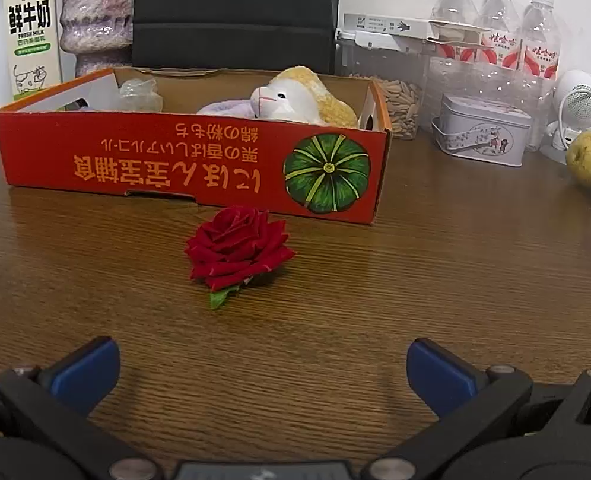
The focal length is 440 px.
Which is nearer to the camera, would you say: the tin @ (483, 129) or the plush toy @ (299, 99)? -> The plush toy is closer to the camera.
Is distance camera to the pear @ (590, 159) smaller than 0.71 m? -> Yep
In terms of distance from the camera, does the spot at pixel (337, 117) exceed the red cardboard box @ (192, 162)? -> Yep
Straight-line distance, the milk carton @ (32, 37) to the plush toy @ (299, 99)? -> Approximately 399 mm.
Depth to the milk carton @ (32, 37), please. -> About 463 mm from the camera.
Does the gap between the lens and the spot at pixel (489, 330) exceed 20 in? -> Nope
